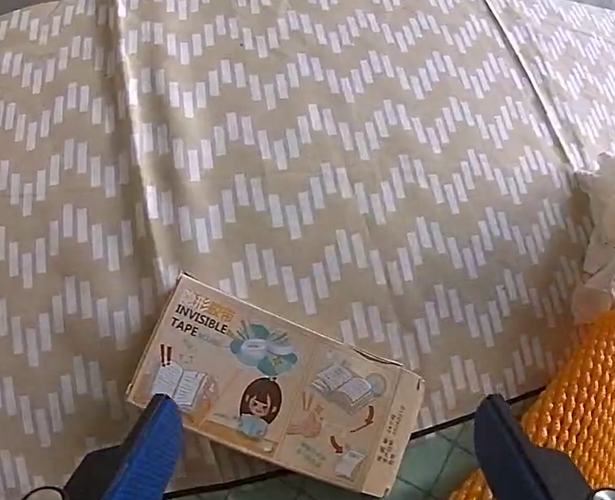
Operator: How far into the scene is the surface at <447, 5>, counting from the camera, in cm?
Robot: ~29.4cm.
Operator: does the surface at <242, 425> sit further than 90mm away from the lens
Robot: Yes.
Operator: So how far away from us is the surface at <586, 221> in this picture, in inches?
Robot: ~10.3in.
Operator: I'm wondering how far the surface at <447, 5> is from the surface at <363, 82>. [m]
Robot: ~0.103m.
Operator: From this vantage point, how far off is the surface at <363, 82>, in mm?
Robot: ~258mm.
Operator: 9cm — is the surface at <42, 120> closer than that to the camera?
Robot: No.
